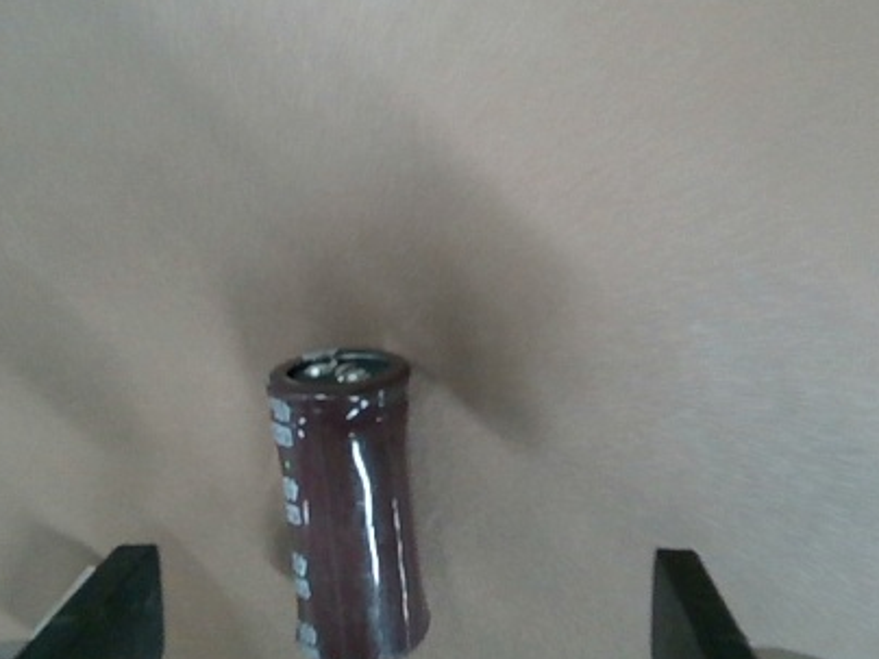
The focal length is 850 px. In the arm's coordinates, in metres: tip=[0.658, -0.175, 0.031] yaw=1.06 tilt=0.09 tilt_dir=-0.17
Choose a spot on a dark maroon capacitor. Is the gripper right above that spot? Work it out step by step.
Dark maroon capacitor: at (349, 505)
Spot straight below the gripper: (407, 575)
Gap right in the image: about -0.011 m
Gap up in the image: about 0.017 m
Image right, in the arm's axes = (cos(yaw), sin(yaw)) = (cos(1.06), sin(1.06)) = (0.489, 0.872)
Image up, in the arm's axes = (-sin(yaw), cos(yaw)) = (-0.872, 0.489)
Move = gap right * image right + gap up * image up = -0.011 * (0.489, 0.872) + 0.017 * (-0.872, 0.489) = (-0.020, -0.001) m
Goal = tip + move = (0.658, -0.175) + (-0.020, -0.001) = (0.638, -0.176) m
Distance to move = sqrt((-0.020)^2 + (-0.001)^2) = 0.02002 m
Lined up (within 0.02 m)? 0.02002 >= 0.02, so no
